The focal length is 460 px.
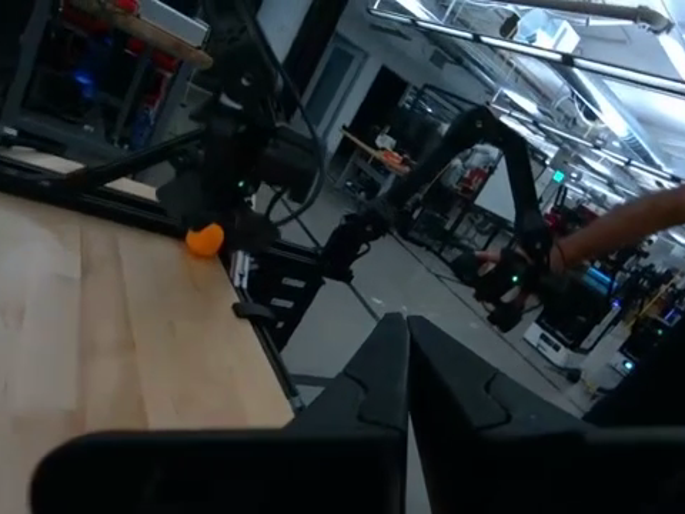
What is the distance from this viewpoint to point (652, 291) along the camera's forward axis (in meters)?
3.735

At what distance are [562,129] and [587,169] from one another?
1.739ft

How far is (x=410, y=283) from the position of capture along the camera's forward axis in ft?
14.114

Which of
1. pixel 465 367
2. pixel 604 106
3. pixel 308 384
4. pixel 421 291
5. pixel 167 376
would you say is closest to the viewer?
pixel 465 367

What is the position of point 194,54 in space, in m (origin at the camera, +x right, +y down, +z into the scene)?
(-0.778, -1.067, 2.482)

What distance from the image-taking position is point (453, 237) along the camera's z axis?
4975 millimetres

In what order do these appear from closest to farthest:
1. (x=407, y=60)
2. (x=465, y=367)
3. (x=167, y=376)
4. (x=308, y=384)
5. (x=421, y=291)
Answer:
(x=465, y=367)
(x=167, y=376)
(x=308, y=384)
(x=421, y=291)
(x=407, y=60)

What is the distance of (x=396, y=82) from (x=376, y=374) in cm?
570.6

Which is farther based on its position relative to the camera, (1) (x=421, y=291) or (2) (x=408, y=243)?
(2) (x=408, y=243)

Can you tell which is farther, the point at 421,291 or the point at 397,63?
the point at 397,63

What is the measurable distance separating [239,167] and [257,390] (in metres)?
0.248

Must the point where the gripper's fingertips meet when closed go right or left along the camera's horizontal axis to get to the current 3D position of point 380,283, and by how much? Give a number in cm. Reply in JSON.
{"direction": "right", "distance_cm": 30.7}

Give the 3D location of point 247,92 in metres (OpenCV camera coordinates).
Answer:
(-0.098, -0.171, 0.485)

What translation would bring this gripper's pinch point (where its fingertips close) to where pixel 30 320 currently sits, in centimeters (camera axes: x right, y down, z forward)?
(-29.3, 3.7, 31.3)

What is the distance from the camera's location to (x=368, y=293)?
3536 mm

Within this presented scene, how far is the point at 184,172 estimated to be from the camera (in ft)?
1.807

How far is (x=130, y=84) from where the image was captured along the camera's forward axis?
3323mm

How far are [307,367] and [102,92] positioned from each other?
2.522 metres

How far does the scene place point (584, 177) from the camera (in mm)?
4838

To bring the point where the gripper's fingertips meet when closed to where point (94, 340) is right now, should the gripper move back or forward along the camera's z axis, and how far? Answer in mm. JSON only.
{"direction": "forward", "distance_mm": 330}

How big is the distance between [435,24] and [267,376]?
18.460ft

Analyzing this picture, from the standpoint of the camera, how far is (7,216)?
0.552m

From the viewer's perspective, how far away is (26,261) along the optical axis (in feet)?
1.624

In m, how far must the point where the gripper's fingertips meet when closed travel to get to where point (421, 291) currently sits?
4.214

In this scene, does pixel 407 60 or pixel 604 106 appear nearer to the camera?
pixel 604 106

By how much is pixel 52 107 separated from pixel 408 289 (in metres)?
2.987

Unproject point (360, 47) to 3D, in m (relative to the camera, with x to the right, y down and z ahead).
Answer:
(0.213, -2.425, 5.367)
